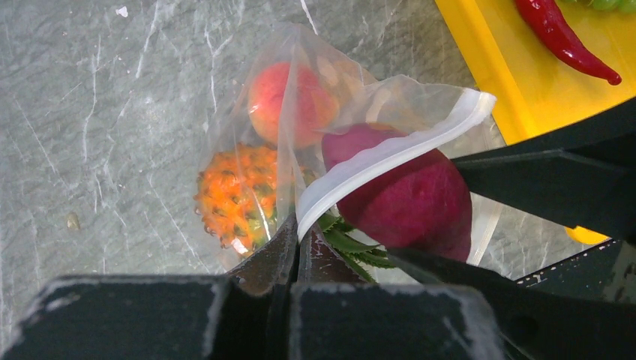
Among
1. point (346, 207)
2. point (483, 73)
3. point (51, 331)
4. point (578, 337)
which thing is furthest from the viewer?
point (483, 73)

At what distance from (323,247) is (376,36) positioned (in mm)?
311

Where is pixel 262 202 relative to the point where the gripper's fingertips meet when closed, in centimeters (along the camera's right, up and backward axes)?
(-3.6, 0.2, -9.8)

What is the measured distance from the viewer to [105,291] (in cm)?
3.3

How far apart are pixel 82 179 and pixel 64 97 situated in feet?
0.287

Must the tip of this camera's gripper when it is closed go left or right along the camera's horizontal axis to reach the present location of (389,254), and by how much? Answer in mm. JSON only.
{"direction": "right", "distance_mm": 39}

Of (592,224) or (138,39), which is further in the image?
(138,39)

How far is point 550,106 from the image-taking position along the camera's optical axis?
35.9 cm

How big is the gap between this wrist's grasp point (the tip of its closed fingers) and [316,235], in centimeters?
3.8

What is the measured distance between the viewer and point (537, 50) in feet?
1.167

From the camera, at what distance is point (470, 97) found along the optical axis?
0.438 ft

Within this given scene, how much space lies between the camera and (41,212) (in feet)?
1.114

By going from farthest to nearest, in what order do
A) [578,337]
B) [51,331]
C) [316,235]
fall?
1. [316,235]
2. [578,337]
3. [51,331]

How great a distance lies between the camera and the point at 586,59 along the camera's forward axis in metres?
0.329

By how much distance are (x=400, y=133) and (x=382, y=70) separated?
0.244 metres

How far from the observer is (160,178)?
1.128 feet

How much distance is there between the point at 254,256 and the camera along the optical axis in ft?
0.310

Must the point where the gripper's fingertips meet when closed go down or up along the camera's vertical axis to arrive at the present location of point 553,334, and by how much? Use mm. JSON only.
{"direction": "down", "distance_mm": 19}

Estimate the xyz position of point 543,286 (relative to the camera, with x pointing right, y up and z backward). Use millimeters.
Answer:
(260, -119, -367)

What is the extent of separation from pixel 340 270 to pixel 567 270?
1.341ft

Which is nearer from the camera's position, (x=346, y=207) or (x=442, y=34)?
(x=346, y=207)

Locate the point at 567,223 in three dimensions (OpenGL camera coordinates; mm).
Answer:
(110, -18, -140)

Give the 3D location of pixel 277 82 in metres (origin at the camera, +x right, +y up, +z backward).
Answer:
(-0.033, 0.085, -0.275)

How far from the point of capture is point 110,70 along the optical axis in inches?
13.26

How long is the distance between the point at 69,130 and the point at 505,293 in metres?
0.409

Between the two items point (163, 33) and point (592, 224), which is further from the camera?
point (163, 33)
